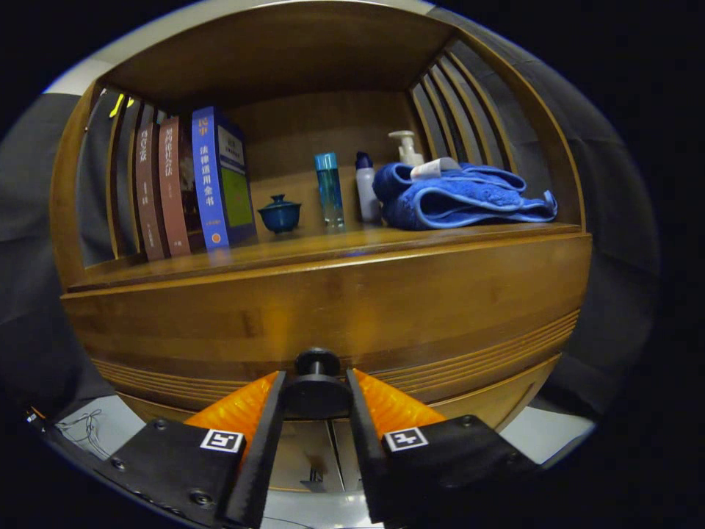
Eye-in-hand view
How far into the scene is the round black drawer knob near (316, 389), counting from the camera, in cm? 10.5 cm
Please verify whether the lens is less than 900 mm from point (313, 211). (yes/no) yes
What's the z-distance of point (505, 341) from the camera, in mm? 153 mm
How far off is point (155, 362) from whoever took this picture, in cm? 12.9 cm
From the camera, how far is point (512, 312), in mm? 149 mm
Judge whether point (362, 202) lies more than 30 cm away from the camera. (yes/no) yes
